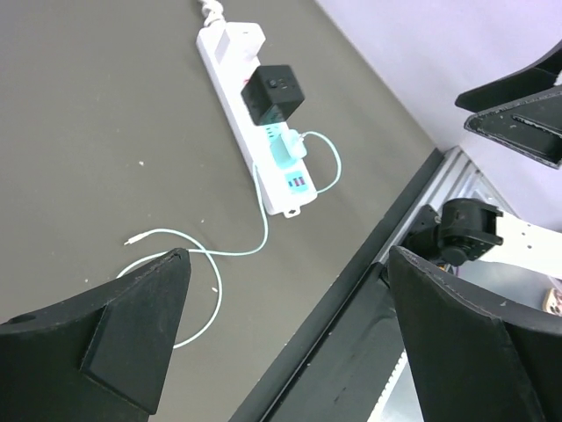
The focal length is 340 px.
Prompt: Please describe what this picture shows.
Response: A white power strip with a black adapter and a pale plug in it lies on a grey-brown surface beside thin pale cables, with dark gripper parts at the edges of the view.

Prompt: Judging from the image, how far is the black cube adapter at (274, 90) from the spot at (288, 149)?
Response: 8.1 centimetres

Prompt: Give me the depth of the white power strip at (229, 63).
Response: 50.1 centimetres

Prompt: distance from camera to the spot at (288, 149)?
Response: 47.9 centimetres

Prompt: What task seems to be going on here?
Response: Handling plugs on a power strip

Prompt: So how far is the surface at (35, 252) from the white power strip at (229, 63)?
Response: 34.8 centimetres

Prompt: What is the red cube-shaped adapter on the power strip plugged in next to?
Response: The cube-shaped adapter is black, not red, and it is next to a pale plug with a thin cable.

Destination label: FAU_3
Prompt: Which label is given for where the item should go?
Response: The destination label is FAU_3.

